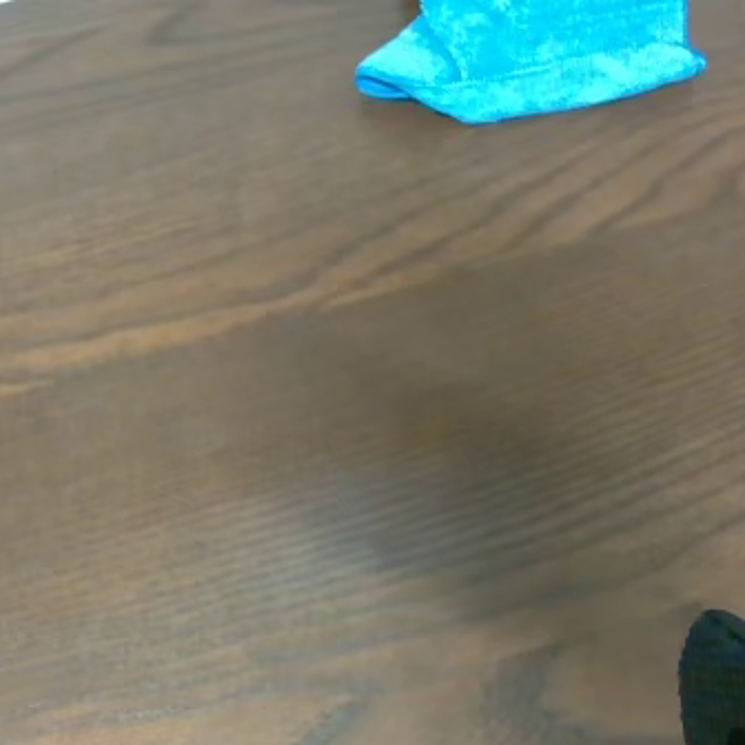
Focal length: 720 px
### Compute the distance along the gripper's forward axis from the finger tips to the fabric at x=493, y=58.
Approximately 0.384 meters.

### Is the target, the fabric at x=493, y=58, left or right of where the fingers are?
The answer is right.

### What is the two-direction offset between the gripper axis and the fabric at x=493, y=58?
Move 0.091 meters right and 0.077 meters up.

